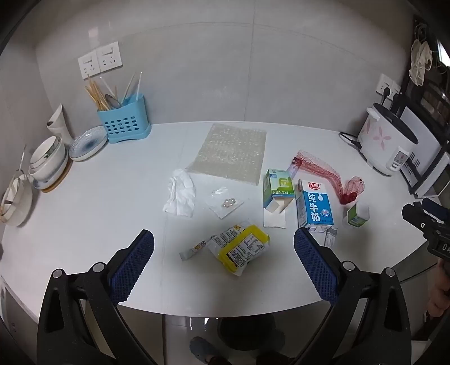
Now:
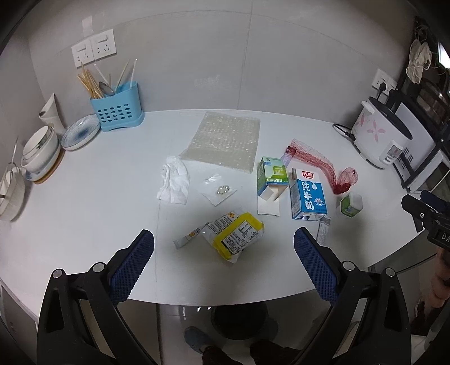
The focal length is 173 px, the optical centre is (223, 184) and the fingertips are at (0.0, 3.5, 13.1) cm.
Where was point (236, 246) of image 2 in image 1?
[241, 258]
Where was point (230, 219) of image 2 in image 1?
[236, 232]
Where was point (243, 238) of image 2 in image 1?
[248, 251]
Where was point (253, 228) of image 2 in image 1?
[259, 241]
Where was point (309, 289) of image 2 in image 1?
[315, 301]
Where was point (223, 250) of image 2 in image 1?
[229, 262]
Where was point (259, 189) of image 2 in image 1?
[265, 201]
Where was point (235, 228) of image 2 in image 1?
[241, 240]
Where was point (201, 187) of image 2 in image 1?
[207, 199]
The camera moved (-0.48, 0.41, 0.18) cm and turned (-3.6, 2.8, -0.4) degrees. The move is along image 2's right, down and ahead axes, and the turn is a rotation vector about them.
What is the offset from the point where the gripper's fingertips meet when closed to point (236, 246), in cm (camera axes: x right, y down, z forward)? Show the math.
Match in image 1: (241, 258)
Lens distortion: small
Without the rotation = (241, 258) rotated by (3.6, -2.8, 0.4) degrees = (232, 245)
Disparity in x = 232 - 236 = -4 px, too small to triangulate
Depth by eye ≈ 28.9 cm
Right of the camera ≈ 2.3 cm
Down from the camera ≈ 10.8 cm
Offset = (right, down, depth) - fingertips = (2.3, 10.8, 28.9) - (0.0, 3.5, 13.1) = (2.3, 7.3, 15.8) cm
Between the fingers? no
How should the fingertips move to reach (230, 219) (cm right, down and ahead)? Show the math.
Match in image 1: (236, 232)
Lens distortion: small
Without the rotation = (236, 232) rotated by (3.6, -2.8, 0.4) degrees = (227, 220)
Disparity in x = 227 - 230 = -3 px, too small to triangulate
Depth by eye ≈ 31.5 cm
Right of the camera = (x - centre x) · depth / focal length = (230 - 223) · 31.5 / 173 = 1.3 cm
Down from the camera = (y - centre y) · depth / focal length = (219 - 184) · 31.5 / 173 = 6.4 cm
Offset = (right, down, depth) - fingertips = (1.3, 6.4, 31.5) - (0.0, 3.5, 13.1) = (1.3, 2.9, 18.4) cm
Between the fingers? no
